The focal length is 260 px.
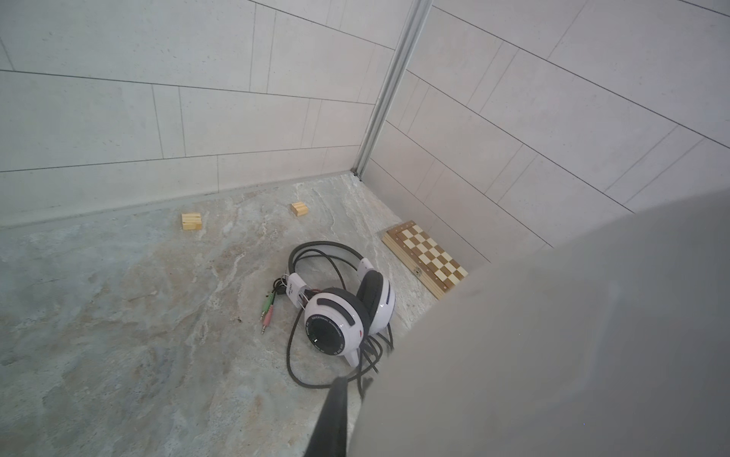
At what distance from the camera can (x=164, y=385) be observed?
0.315 metres

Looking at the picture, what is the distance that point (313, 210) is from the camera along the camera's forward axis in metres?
0.643

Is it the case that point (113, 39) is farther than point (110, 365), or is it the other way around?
point (113, 39)

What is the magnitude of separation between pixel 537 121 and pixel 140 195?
82.0 centimetres

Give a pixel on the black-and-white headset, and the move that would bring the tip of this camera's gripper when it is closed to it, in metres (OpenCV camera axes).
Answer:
[343,320], offset (-0.012, 0.051, 0.266)

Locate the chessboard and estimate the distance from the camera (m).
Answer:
(427, 257), 0.626 m

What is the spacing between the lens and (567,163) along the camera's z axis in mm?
532

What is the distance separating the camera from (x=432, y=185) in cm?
74.4

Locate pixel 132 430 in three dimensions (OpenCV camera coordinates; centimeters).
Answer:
(-24.2, 19.2, 27.9)

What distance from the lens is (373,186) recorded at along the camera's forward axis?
888mm

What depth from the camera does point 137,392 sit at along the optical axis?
0.303 m

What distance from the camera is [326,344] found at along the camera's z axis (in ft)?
1.237

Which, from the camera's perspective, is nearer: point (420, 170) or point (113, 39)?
point (113, 39)

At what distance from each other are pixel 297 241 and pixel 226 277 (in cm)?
16.0

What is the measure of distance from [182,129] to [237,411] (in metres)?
0.450

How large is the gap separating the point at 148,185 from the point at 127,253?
0.144 metres

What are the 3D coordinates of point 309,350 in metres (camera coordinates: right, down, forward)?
(-0.068, 0.160, 0.407)

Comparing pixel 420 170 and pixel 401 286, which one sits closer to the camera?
pixel 401 286

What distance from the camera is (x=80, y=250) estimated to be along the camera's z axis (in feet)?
1.268
